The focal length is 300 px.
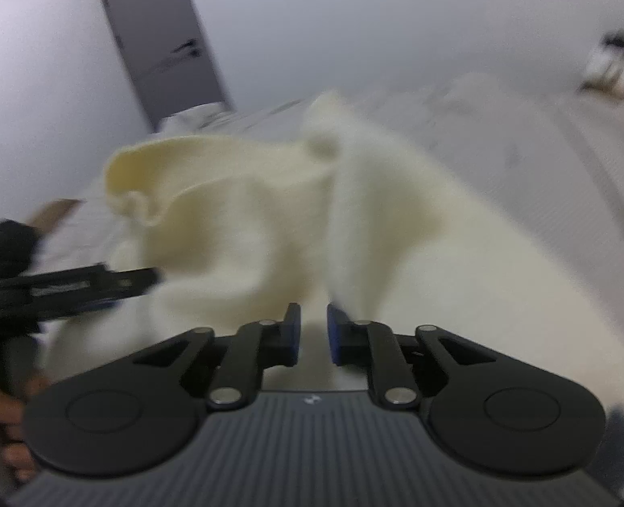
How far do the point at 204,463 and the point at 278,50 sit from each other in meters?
1.391

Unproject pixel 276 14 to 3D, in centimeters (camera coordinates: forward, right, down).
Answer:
(95.2, -15.0, -99.2)

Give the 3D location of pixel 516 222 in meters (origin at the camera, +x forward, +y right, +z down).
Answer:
(0.232, 0.192, -0.026)

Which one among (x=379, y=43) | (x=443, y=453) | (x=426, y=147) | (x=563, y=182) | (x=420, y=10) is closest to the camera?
(x=443, y=453)

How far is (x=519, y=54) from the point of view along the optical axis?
63.9 cm

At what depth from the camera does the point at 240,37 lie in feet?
3.607

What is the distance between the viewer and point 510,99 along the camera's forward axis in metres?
0.403

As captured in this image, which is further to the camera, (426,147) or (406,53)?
(406,53)

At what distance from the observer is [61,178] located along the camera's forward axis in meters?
1.360

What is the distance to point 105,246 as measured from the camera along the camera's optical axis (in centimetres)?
44.2

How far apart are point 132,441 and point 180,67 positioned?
186.9cm

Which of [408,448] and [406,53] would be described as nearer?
[408,448]

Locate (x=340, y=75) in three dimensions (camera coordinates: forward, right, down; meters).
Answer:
(1.056, 0.116, -0.714)

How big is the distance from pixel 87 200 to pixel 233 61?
0.979m

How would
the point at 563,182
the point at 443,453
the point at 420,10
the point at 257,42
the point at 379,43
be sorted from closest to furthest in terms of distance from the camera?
the point at 443,453 < the point at 563,182 < the point at 420,10 < the point at 379,43 < the point at 257,42

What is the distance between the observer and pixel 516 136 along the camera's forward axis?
326 mm

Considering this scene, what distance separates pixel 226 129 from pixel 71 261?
511 millimetres

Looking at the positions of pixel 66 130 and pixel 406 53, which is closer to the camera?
pixel 406 53

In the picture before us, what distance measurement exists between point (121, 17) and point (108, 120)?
0.760m

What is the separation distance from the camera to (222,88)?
4.470 ft

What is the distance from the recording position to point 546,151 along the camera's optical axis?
0.282 m

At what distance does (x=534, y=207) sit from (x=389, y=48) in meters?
0.954

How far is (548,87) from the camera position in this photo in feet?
2.144
